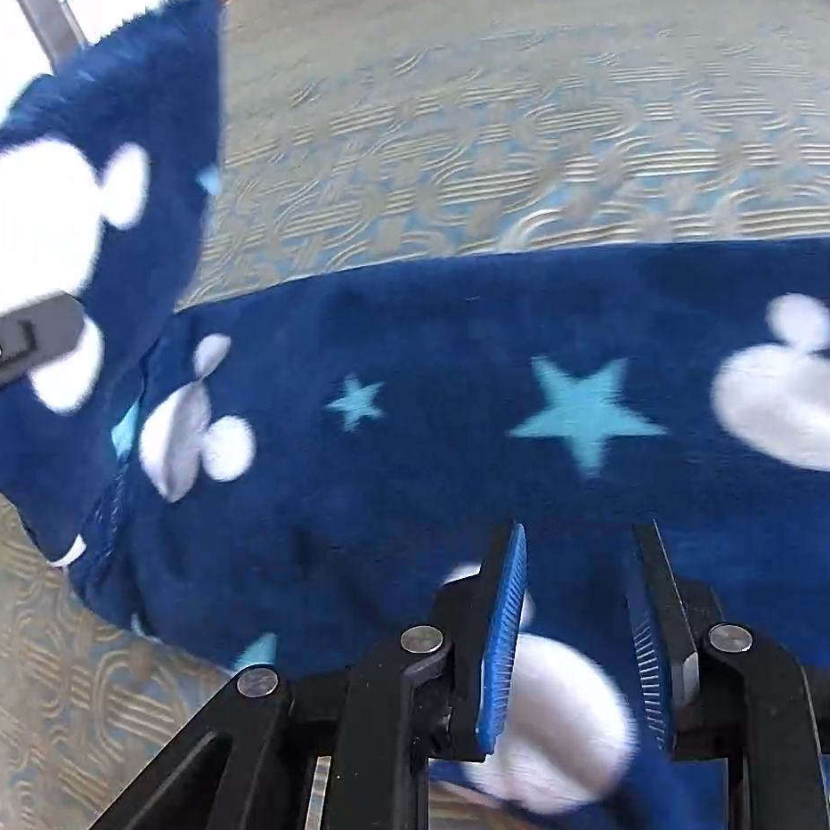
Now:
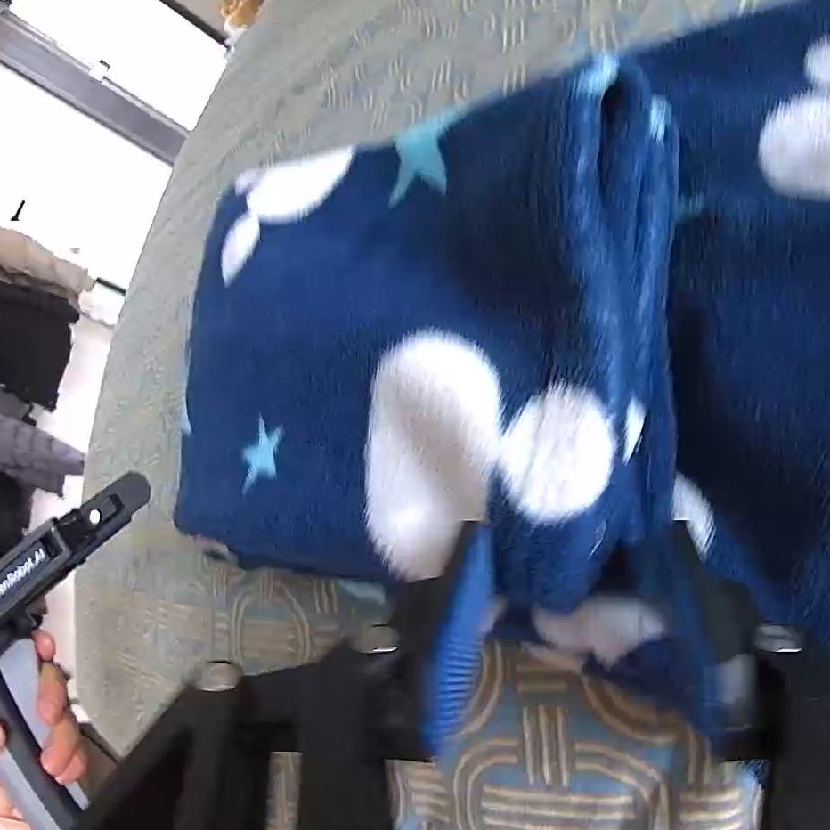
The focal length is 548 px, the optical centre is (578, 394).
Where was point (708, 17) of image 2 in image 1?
[686, 221]
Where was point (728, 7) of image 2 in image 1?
[706, 214]
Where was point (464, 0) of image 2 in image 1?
[446, 97]
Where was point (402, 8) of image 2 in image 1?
[380, 75]
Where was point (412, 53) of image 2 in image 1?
[380, 135]
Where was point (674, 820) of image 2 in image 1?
out of view
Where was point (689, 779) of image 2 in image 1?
out of view
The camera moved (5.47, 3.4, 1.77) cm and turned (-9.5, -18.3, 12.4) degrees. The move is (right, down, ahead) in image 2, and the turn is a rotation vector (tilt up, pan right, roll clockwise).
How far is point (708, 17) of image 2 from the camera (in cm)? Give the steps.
Match in image 1: (686, 221)
Lens distortion: too large to triangulate
Estimated depth: about 25.2 cm
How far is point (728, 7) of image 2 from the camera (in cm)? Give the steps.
Match in image 1: (706, 214)
Lens distortion: too large to triangulate
Estimated depth: about 24.9 cm
